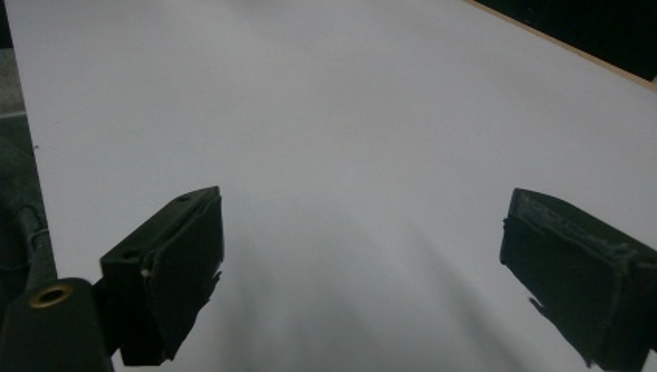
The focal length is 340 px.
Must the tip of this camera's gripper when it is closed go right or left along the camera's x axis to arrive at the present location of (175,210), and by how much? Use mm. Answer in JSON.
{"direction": "left", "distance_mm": 44}

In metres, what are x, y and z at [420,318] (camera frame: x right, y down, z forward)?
(0.038, 0.054, 0.136)

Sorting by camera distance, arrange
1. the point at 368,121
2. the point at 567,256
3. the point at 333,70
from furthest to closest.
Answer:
the point at 333,70, the point at 368,121, the point at 567,256

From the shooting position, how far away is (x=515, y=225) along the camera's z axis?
3.47 inches

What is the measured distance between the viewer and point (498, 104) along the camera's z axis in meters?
0.27

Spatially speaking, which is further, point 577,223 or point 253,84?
point 253,84

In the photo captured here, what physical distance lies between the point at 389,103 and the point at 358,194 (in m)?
0.10

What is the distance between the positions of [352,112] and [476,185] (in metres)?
0.09

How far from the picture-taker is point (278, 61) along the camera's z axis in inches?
10.66

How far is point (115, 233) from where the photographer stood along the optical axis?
0.14m

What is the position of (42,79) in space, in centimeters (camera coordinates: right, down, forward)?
(-18.1, -6.7, 21.3)

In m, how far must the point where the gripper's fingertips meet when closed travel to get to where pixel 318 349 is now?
0.06

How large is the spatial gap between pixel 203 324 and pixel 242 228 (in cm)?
4.5

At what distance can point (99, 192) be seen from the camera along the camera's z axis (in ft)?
0.52

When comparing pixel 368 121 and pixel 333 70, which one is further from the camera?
pixel 333 70

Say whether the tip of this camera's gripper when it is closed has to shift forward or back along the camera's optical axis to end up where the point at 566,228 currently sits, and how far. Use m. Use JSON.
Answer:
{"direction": "back", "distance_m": 0.040}

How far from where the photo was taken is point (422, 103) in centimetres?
25.7

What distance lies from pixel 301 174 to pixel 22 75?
193 millimetres

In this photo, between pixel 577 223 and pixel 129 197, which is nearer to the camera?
pixel 577 223

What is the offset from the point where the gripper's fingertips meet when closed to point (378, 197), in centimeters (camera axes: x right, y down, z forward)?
(1.8, 0.0, 6.8)

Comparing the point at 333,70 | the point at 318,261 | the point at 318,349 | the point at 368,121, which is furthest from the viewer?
the point at 333,70

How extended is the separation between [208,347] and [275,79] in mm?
189

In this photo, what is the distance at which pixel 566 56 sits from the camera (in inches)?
14.68

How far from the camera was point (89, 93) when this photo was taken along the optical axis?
0.686 ft

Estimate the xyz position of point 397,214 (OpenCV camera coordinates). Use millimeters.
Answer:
(36, 15, 174)

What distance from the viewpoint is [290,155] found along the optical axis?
195mm

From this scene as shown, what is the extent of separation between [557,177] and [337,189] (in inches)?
5.75
